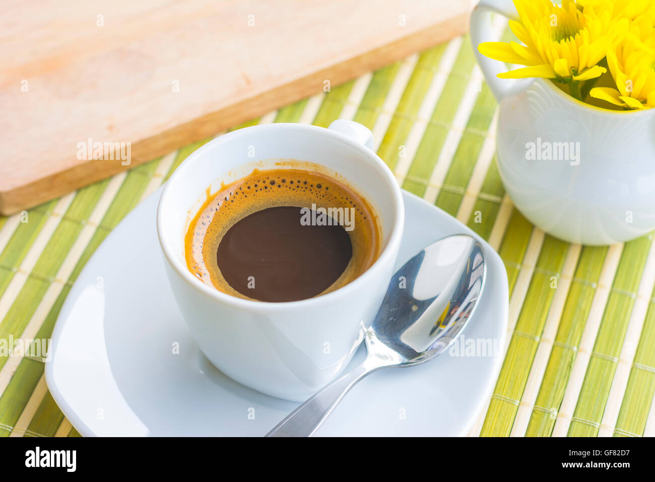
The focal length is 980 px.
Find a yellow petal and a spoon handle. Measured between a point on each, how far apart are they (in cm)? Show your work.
Yellow petal: at (530, 73), depth ≈ 28.6 cm
Spoon handle: at (318, 405), depth ≈ 27.9 cm
Gap in the image plane ≈ 11.4 cm
Depth gap = 28.6 − 27.9 = 0.7 cm
Total distance = √(gap in the image plane² + depth gap²) = √(11.4² + 0.7²) = 11.4 cm
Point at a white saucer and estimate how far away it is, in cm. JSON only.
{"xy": [209, 403], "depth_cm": 28.6}
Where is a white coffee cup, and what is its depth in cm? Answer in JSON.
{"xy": [285, 326], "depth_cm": 25.5}
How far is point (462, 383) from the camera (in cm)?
28.6
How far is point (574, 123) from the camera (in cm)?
29.9
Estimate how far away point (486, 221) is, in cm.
36.0
